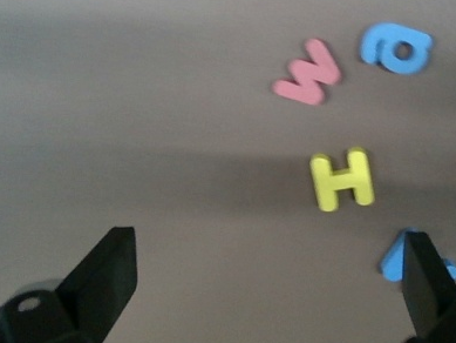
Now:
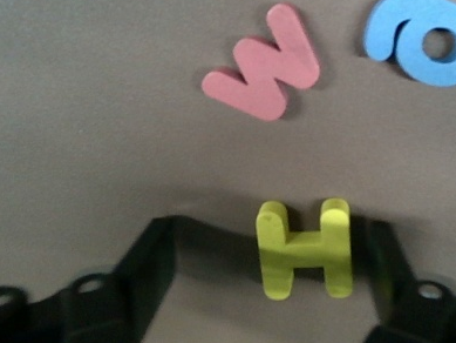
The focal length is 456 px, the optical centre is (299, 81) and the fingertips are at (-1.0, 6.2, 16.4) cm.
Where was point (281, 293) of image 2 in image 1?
[331, 207]
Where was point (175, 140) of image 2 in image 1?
[258, 123]
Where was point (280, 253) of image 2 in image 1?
[327, 182]
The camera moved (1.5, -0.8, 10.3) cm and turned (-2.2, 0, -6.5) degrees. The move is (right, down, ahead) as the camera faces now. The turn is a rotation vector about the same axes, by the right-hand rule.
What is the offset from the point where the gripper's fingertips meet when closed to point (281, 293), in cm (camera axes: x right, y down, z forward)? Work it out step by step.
Match in image 1: (331, 207)
Lens distortion: small
Corrected for the turn = (331, 207) rotated by (2.2, 0, 6.5) degrees = (317, 191)
Disparity in y = 191 − 293 = -102 px
Pixels from centre = 191 − 81 = 110 px
Depth = (focal length × move down − pixels from centre × move ahead) ÷ disparity = (456 × (-0.8) − 110 × 10.3) ÷ (-102) = (-364.8 − 1133) ÷ (-102) = -1497.8 ÷ (-102) = 14.7 cm
Right of the camera = (x − centre x) × depth ÷ focal length = (281 − 299) × 14.7 ÷ 456 = -0.6 cm
Down from the camera = (y − centre y) × depth ÷ focal length = (293 − 81) × 14.7 ÷ 456 = 6.8 cm
From the fingertips = (right, down, depth) − fingertips = (-0.6, 6.8, 14.7) − (-1.0, 6.2, 16.4) = (0.4, 0.6, -1.7) cm
Is that point where the fingertips would close? yes
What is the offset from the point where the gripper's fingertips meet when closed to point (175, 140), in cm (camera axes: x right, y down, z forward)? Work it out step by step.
Match in image 1: (258, 123)
Lens distortion: small
Corrected for the turn = (258, 123) rotated by (2.2, 0, 6.5) degrees = (255, 101)
Disparity in x = 255 − 175 = 80 px
Pixels from centre = 255 − 299 = -44 px
Depth = (focal length × move right − pixels from centre × move ahead) ÷ disparity = (456 × 1.5 − (-44) × 10.3) ÷ 80 = (684 − (-453.2)) ÷ 80 = 1137.2 ÷ 80 = 14.2 cm
Right of the camera = (x − centre x) × depth ÷ focal length = (175 − 299) × 14.2 ÷ 456 = -3.9 cm
Down from the camera = (y − centre y) × depth ÷ focal length = (140 − 81) × 14.2 ÷ 456 = 1.8 cm
From the fingertips = (right, down, depth) − fingertips = (-3.9, 1.8, 14.2) − (-1.0, 6.2, 16.4) = (-2.9, -4.4, -2.2) cm
Is that point where the fingertips would close? no
